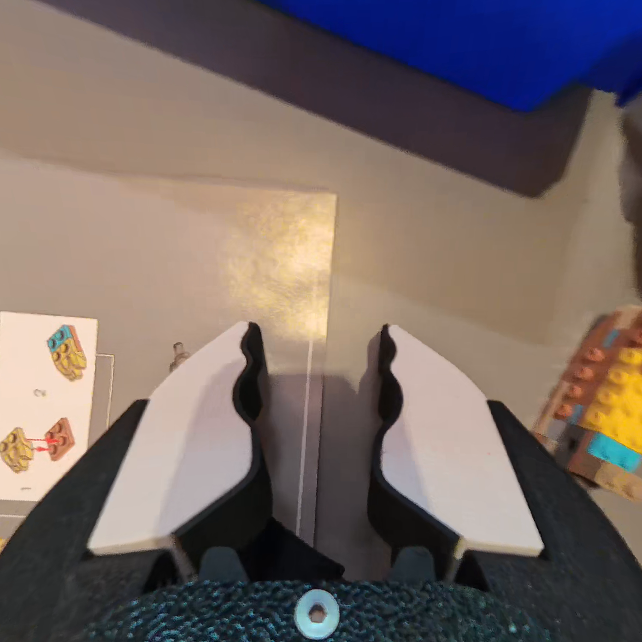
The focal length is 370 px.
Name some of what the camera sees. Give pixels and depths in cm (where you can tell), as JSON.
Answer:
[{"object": "instruction booklet page", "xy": [167, 254], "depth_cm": 14.6}, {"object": "small grey pin", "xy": [177, 352]}, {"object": "white instruction panel", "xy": [43, 397], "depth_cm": 13.9}]

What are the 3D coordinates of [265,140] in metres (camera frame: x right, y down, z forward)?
(-0.021, -0.068, 0.152)

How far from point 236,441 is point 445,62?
15.3 cm

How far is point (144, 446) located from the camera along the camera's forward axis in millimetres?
76

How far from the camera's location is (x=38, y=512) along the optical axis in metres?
0.062

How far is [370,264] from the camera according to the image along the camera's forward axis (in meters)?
0.152

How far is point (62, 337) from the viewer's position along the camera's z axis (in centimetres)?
14.1

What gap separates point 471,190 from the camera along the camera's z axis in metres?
0.156

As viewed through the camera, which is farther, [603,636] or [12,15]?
[12,15]

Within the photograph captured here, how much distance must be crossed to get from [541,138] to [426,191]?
5.2 centimetres

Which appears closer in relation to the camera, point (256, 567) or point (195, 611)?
point (195, 611)

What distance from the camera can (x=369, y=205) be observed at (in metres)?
0.153

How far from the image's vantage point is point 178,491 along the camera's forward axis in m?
0.066

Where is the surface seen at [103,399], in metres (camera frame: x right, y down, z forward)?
(-0.083, 0.031, 0.140)

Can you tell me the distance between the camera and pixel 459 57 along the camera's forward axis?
0.470 ft

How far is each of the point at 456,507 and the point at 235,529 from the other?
0.134ft

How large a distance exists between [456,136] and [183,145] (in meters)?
0.107
